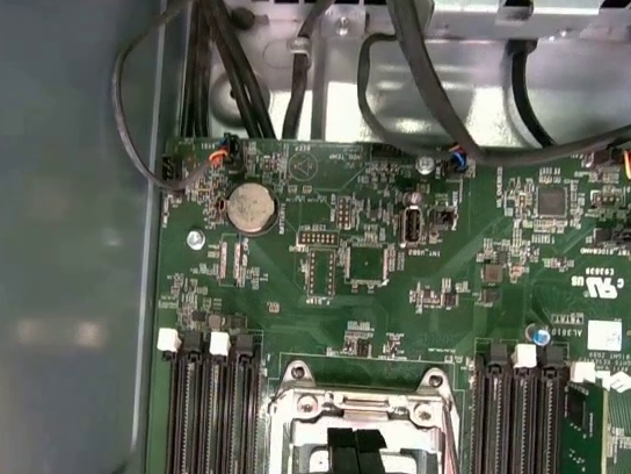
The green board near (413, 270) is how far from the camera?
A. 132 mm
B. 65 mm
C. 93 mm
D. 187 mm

D.

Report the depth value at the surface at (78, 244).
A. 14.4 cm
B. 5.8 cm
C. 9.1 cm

A.

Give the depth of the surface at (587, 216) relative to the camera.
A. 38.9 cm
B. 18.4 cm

B.

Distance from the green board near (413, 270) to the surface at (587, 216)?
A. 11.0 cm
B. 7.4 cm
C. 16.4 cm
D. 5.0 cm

B.

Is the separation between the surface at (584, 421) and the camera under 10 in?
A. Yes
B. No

A.

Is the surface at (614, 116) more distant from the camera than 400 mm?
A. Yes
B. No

B.

